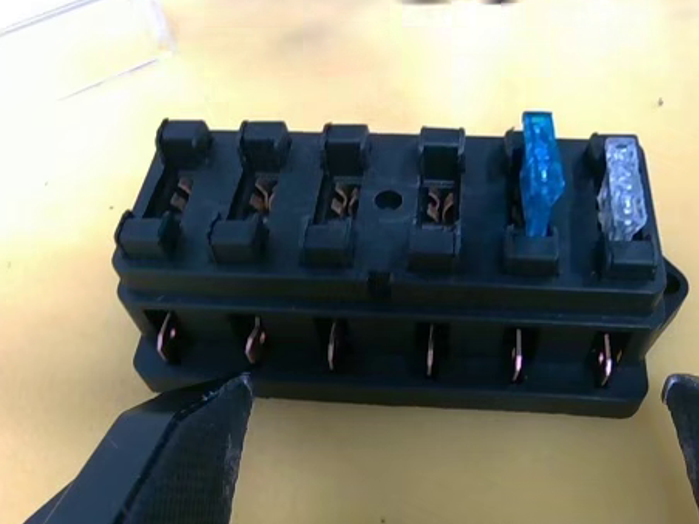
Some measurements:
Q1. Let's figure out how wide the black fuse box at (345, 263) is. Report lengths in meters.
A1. 0.048

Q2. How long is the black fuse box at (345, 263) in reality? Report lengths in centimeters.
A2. 10.0

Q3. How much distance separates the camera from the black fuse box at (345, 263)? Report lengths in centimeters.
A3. 9.5

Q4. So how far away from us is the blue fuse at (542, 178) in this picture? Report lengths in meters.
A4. 0.091

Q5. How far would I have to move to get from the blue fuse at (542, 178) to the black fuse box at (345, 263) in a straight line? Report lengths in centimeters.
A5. 3.2

